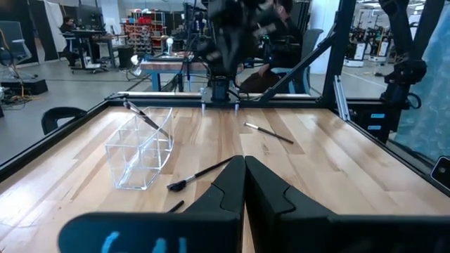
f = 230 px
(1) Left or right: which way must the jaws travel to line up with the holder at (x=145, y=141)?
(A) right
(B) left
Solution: (B)
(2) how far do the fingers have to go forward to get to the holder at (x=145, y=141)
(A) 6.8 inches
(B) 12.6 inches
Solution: (B)
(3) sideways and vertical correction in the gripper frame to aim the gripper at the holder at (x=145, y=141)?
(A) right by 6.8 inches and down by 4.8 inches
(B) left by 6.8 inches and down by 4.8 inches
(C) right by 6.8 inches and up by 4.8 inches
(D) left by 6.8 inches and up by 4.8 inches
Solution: (B)
